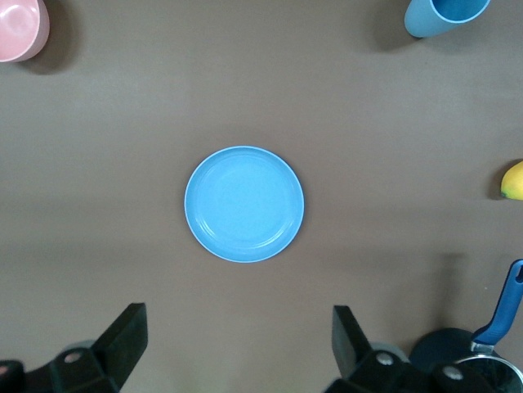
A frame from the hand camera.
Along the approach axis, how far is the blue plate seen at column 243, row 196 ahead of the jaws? 0.378 m
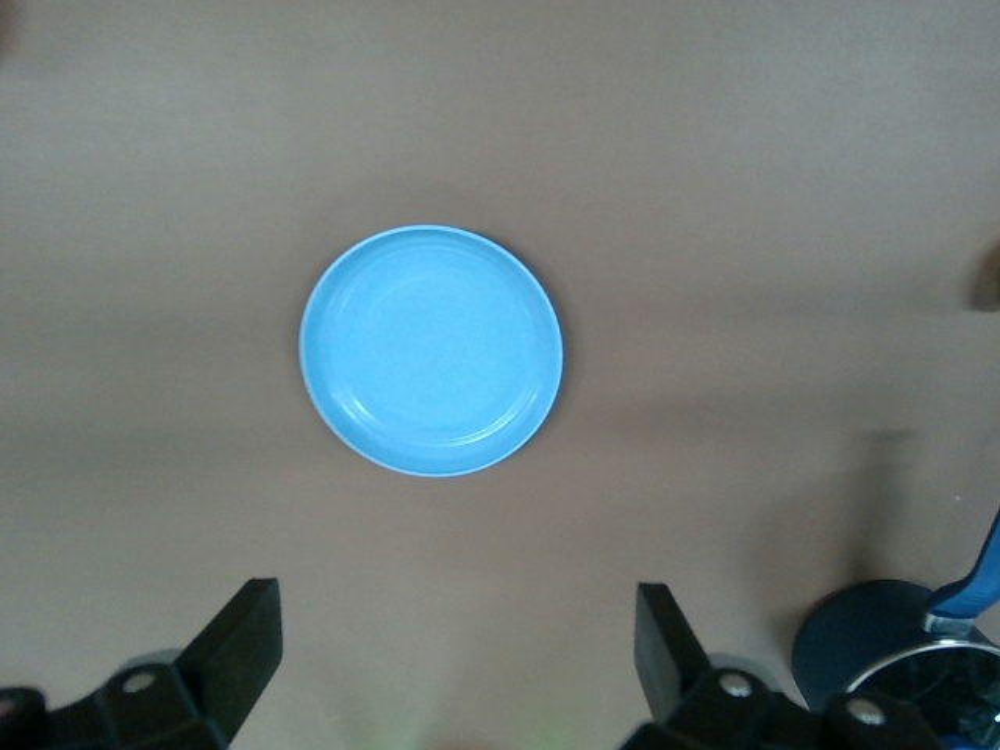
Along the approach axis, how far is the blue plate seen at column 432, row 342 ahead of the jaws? 0.314 m
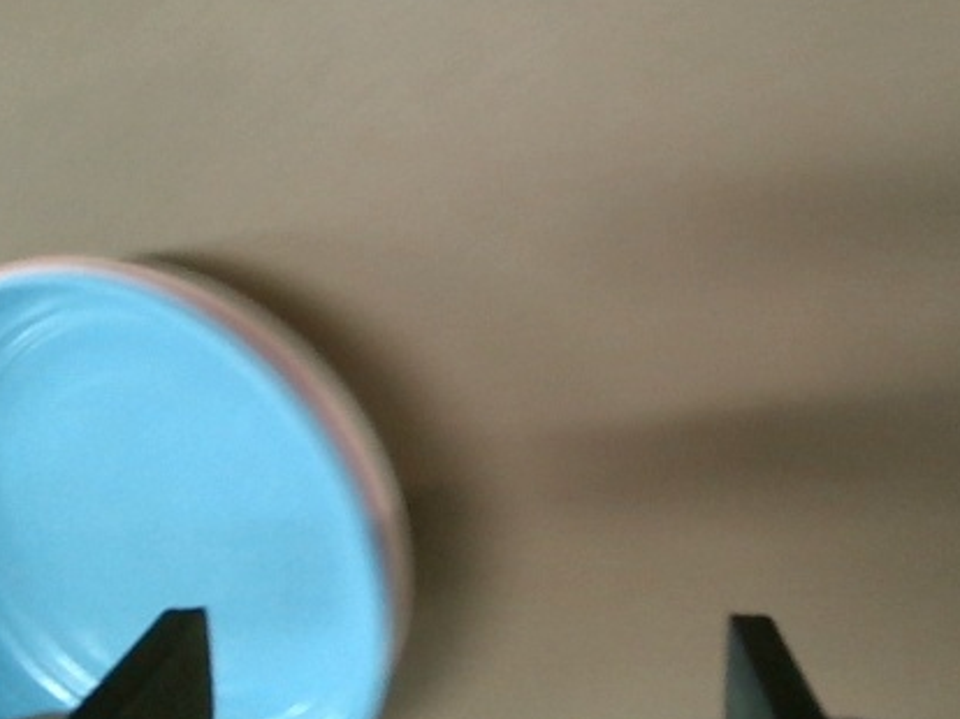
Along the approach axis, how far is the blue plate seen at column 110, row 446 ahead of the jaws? 0.145 m
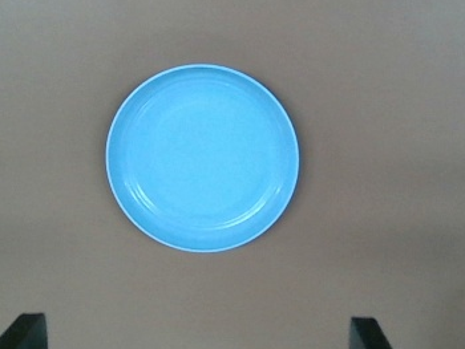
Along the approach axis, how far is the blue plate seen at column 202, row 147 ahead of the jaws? 0.381 m
